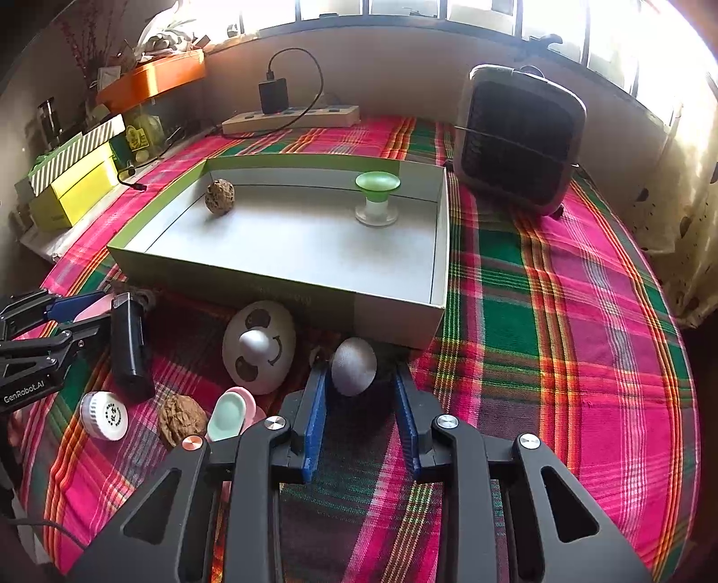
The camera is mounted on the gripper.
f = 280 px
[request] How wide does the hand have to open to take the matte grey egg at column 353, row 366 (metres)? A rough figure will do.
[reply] 0.02 m
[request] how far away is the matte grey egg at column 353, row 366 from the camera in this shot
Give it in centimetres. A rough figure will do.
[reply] 11 cm
